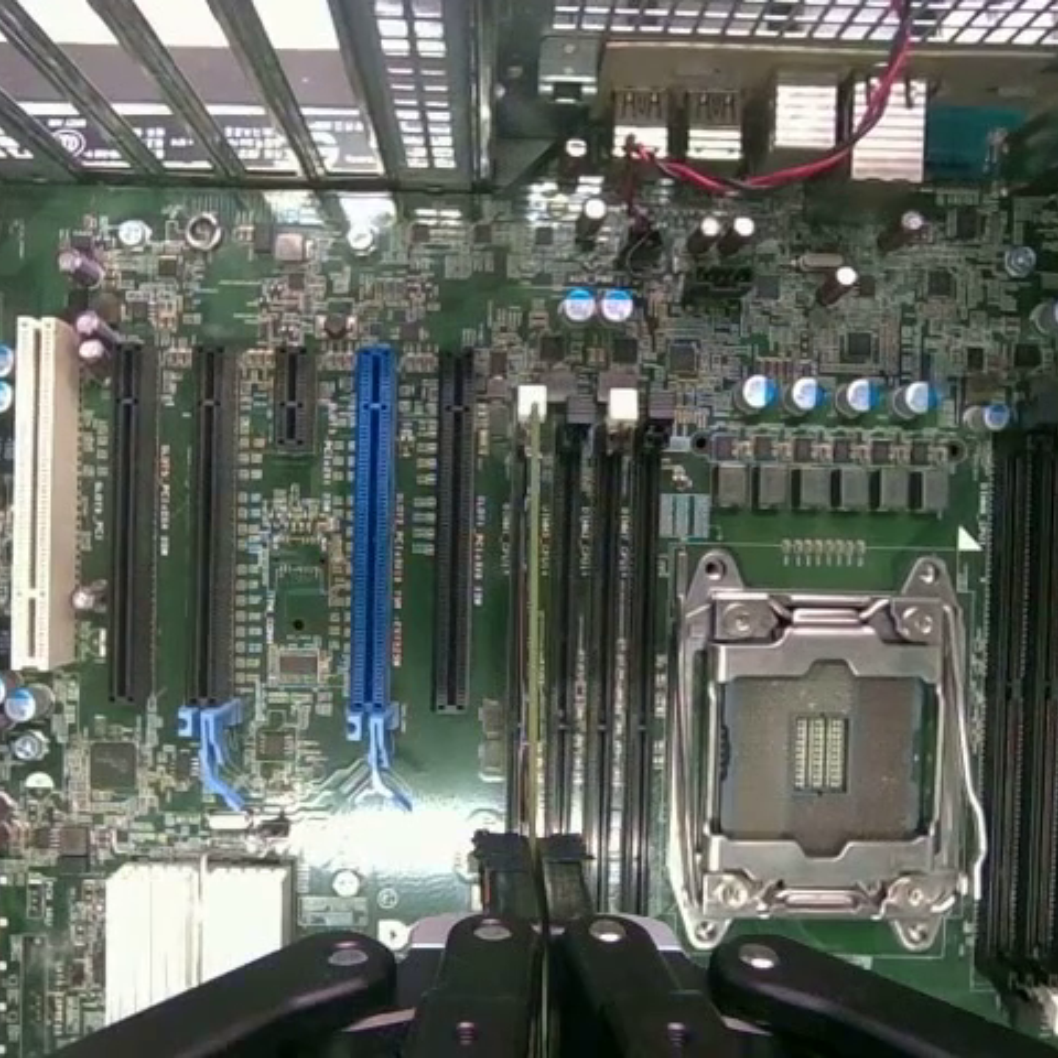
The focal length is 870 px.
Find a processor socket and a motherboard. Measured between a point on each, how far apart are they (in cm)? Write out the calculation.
Processor socket: pixel (823, 792), depth ≈ 22.3 cm
Motherboard: pixel (406, 527), depth ≈ 22.4 cm
Gap across the image ≈ 12.8 cm
Depth gap = 22.4 - 22.3 = 0.1 cm
Total distance = √(gap across the image² + depth gap²) = √(12.8² + 0.1²) = 12.8 cm
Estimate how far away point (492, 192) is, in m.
0.225
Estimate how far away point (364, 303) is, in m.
0.224
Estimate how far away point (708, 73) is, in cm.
19.8
